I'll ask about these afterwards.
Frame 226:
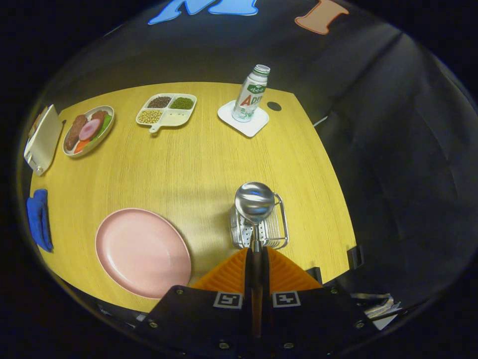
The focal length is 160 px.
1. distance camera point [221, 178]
The camera sees point [221, 178] at a depth of 35.6 centimeters.
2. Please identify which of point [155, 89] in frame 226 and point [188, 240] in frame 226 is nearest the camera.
Of point [188, 240] in frame 226 and point [155, 89] in frame 226, the one nearer the lens is point [188, 240] in frame 226.
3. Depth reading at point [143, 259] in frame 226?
From the lens, point [143, 259] in frame 226 is about 22.0 centimeters away.
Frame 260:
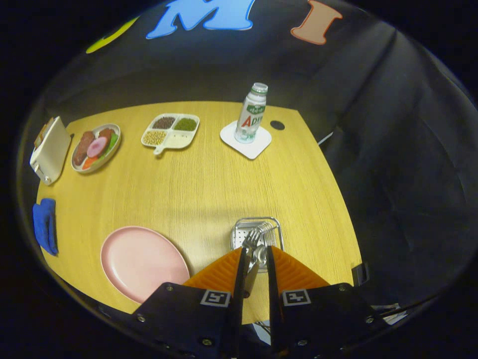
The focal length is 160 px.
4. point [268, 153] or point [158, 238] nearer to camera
The nearer to the camera, of point [268, 153] and point [158, 238], is point [158, 238].
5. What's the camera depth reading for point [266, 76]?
The distance from the camera to point [266, 76] comes out to 47.3 centimeters.
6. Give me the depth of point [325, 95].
Point [325, 95] is at a depth of 53.8 centimeters.
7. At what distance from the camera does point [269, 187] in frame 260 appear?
Point [269, 187] in frame 260 sits 40.7 centimeters from the camera.
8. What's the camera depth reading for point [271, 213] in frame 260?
From the lens, point [271, 213] in frame 260 is about 36.4 centimeters away.
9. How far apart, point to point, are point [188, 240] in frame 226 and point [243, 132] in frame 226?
The real-world distance between point [188, 240] in frame 226 and point [243, 132] in frame 226 is approximately 33.8 centimeters.
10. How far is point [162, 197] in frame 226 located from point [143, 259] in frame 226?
The vector from point [162, 197] in frame 226 to point [143, 259] in frame 226 has a length of 15.3 centimeters.
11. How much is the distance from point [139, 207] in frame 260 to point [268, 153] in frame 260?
The direct distance between point [139, 207] in frame 260 and point [268, 153] in frame 260 works out to 39.8 centimeters.
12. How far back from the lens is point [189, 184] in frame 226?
The distance from the camera to point [189, 184] in frame 226 comes out to 33.1 centimeters.
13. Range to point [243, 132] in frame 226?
Point [243, 132] in frame 226 has a depth from the camera of 42.7 centimeters.
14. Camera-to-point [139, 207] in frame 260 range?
Point [139, 207] in frame 260 sits 30.3 centimeters from the camera.
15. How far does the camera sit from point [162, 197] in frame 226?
Point [162, 197] in frame 226 appears at a camera distance of 30.2 centimeters.
